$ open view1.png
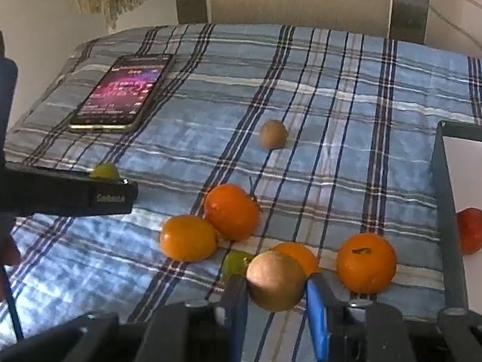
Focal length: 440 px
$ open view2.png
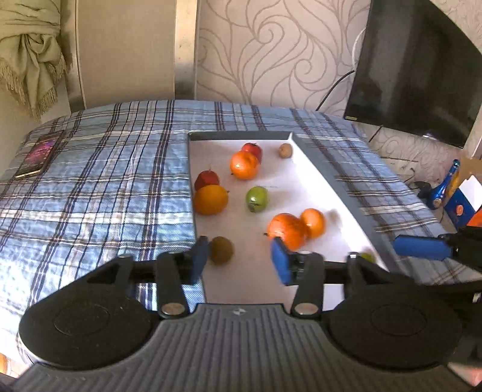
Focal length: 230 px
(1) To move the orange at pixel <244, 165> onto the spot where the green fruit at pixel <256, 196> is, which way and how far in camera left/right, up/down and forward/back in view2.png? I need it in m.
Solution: right: 0.012 m, down: 0.039 m, back: 0.038 m
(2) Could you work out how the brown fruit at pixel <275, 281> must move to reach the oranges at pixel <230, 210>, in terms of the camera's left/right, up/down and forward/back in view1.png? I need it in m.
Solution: left: 0.029 m, up: 0.010 m, forward: 0.154 m
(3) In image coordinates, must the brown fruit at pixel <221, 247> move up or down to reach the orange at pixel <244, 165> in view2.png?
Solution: up
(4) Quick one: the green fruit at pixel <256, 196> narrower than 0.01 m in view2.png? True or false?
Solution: false
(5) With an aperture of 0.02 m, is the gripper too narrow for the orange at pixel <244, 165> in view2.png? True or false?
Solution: true
